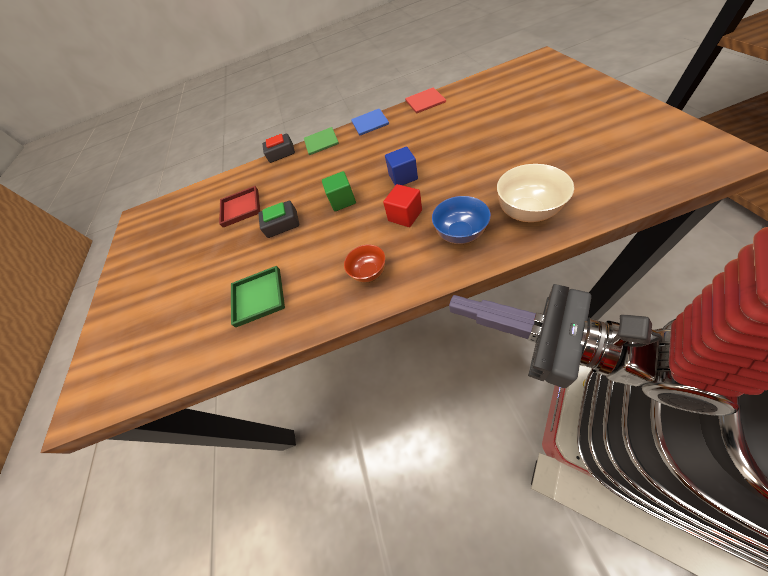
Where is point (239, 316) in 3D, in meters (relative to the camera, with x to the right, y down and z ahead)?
(-0.274, 0.054, 0.532)

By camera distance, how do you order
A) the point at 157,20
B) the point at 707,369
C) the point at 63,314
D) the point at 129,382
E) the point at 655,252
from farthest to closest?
the point at 157,20
the point at 63,314
the point at 655,252
the point at 129,382
the point at 707,369

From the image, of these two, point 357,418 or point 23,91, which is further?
point 23,91

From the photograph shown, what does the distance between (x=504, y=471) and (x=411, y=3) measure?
5.06 metres

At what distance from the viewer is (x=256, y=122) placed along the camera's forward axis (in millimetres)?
2739

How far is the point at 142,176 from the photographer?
263.3cm

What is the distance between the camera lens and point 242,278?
0.59 meters

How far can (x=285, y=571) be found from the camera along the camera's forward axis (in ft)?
3.07

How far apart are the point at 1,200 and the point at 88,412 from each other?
236.4 centimetres

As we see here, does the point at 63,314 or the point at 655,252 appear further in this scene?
the point at 63,314

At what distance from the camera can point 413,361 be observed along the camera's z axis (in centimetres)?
121.3

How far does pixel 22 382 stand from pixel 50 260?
2.722 feet

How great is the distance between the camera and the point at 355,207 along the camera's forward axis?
2.072 ft

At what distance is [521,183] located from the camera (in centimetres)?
53.6

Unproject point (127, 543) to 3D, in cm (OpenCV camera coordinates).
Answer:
(-98.0, 97.6, 107.3)

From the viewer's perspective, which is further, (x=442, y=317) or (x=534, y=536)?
(x=442, y=317)

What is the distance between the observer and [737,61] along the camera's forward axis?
1.79m

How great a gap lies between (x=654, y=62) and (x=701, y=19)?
693 millimetres

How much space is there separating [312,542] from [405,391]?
0.59 m

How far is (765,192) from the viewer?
120.3 cm

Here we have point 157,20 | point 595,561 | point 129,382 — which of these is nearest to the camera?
point 129,382

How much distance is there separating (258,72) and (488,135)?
13.185ft

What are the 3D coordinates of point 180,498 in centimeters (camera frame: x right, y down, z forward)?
(-80.9, 83.7, 111.8)
